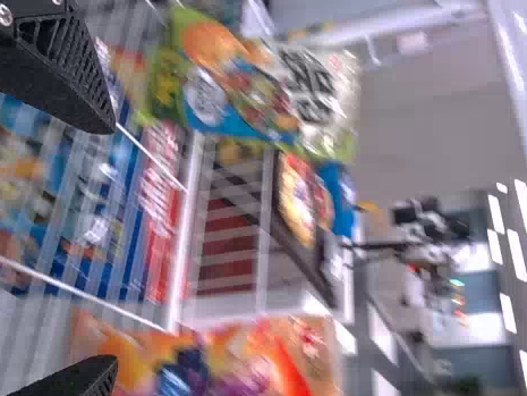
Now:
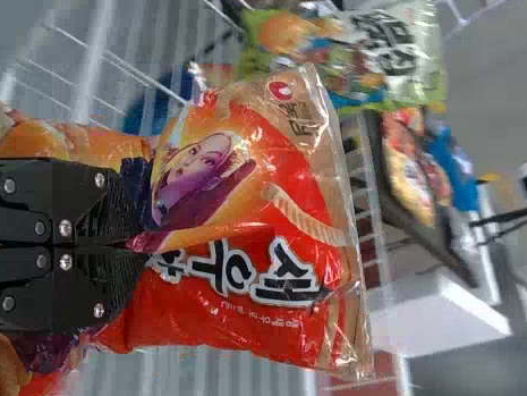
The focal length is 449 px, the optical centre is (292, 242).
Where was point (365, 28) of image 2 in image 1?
[291, 67]
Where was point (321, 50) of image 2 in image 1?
[244, 76]
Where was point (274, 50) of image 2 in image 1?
[195, 60]
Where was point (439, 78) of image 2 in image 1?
[349, 138]
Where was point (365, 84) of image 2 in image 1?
[279, 124]
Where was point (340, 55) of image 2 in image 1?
[262, 87]
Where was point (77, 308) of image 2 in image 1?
moved
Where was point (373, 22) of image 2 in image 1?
[300, 62]
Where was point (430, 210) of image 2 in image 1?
[309, 231]
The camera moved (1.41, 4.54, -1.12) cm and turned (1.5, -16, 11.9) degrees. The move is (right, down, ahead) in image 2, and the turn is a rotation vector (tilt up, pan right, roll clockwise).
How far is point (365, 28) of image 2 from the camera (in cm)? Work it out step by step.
Match in image 1: (291, 67)
Lens distortion: small
Without the rotation = (291, 67) rotated by (-1.5, 16, -11.9) degrees = (382, 67)
Disparity in y = 67 - 28 = 39 px
Pixels from centre = 67 - 242 = -175 px
Depth = (focal length · move down - pixels from centre · move ahead) / disparity = (449 · 4.54 - (-175) · (-1.12)) / 39 = (2038.46 - 196) / 39 = 1842.46 / 39 = 47.2 cm
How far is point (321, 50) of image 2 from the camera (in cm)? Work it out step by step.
Match in image 1: (244, 76)
Lens distortion: small
Without the rotation = (244, 76) rotated by (-1.5, 16, -11.9) degrees = (337, 90)
Disparity in y = 90 - 50 = 40 px
Pixels from centre = 90 - 242 = -152 px
Depth = (focal length · move down - pixels from centre · move ahead) / disparity = (449 · 4.54 - (-152) · (-1.12)) / 40 = (2038.46 - 170.24) / 40 = 1868.22 / 40 = 46.7 cm
